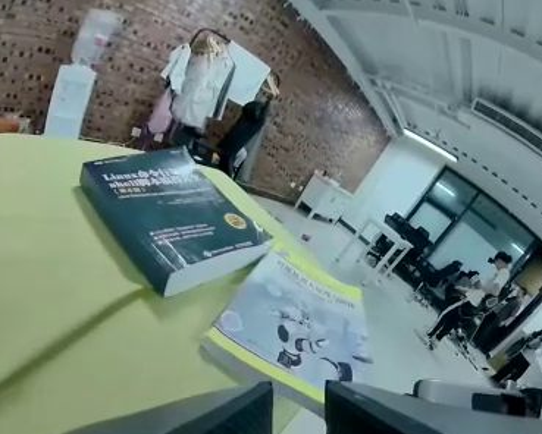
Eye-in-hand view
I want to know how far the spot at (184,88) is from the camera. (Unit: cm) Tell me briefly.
The distance from the camera to the spot at (184,88) is 195.9cm.

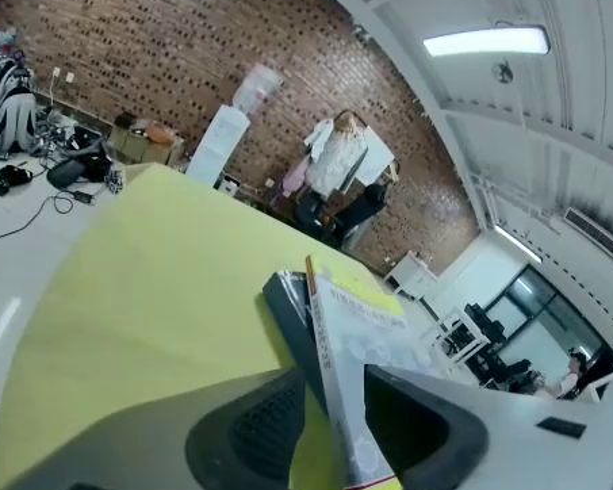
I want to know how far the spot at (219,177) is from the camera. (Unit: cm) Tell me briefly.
The distance from the camera to the spot at (219,177) is 205.0cm.

